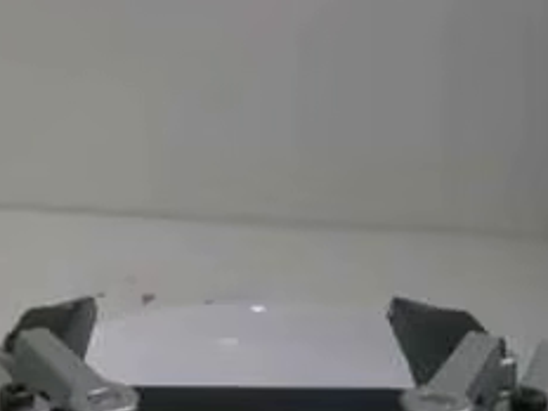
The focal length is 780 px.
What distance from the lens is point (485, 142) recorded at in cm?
61.1

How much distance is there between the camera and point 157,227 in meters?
0.602

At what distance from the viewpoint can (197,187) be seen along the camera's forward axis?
0.617 m

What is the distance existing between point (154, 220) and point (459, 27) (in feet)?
0.912

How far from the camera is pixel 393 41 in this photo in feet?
1.915

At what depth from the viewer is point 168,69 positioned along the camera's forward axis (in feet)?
1.923

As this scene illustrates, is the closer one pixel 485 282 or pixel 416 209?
pixel 485 282

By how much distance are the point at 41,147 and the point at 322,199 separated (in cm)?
22.8

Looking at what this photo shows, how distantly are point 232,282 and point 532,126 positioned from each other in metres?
0.266

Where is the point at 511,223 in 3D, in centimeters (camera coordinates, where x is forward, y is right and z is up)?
(63.3, 18.6, -1.2)

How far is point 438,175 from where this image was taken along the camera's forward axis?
24.37 inches

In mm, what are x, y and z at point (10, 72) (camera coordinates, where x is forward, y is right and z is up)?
(584, -207, 104)

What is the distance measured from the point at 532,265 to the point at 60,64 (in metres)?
0.385

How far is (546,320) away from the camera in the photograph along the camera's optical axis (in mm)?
503

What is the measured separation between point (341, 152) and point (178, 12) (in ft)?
0.545

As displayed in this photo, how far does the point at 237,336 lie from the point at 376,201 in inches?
9.13

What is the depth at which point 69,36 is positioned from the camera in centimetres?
57.6

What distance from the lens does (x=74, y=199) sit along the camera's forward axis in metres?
0.618

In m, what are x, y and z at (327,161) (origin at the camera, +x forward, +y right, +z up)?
(0.613, 0.040, 0.035)
